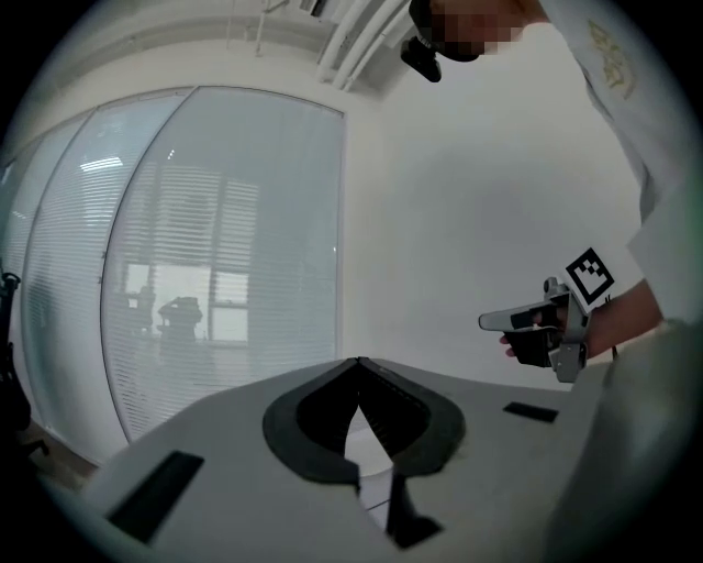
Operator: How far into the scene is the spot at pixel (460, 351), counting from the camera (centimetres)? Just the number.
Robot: 50
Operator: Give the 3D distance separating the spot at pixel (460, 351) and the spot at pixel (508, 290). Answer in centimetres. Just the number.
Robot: 26
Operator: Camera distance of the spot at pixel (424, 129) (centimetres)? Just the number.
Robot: 67
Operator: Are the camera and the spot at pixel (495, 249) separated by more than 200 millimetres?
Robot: Yes
